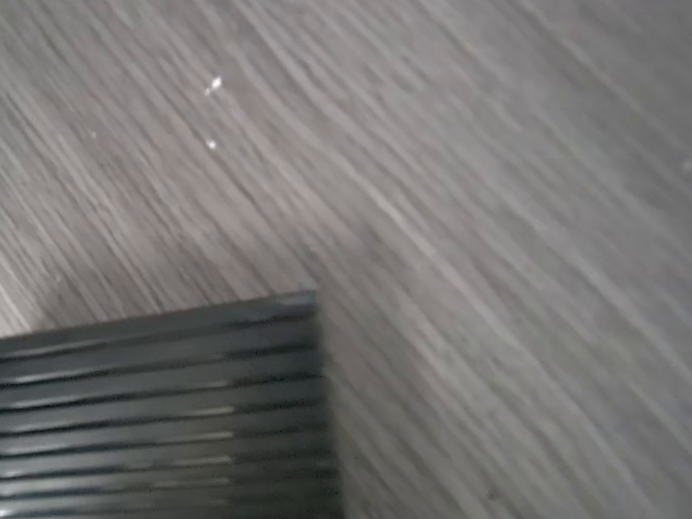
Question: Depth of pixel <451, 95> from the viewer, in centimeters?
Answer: 12 cm

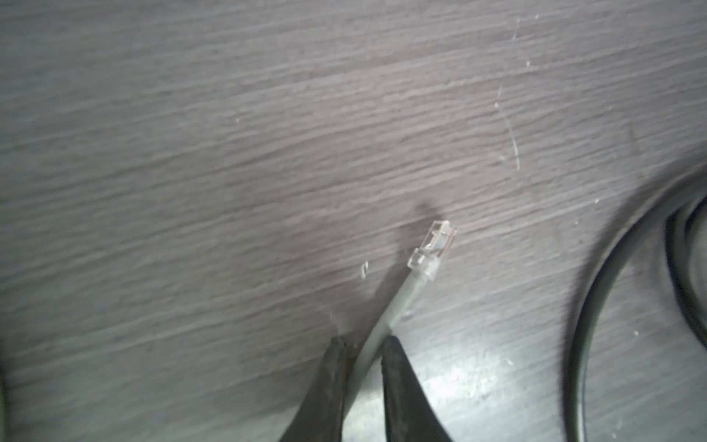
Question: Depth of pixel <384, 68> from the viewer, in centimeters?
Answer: 10 cm

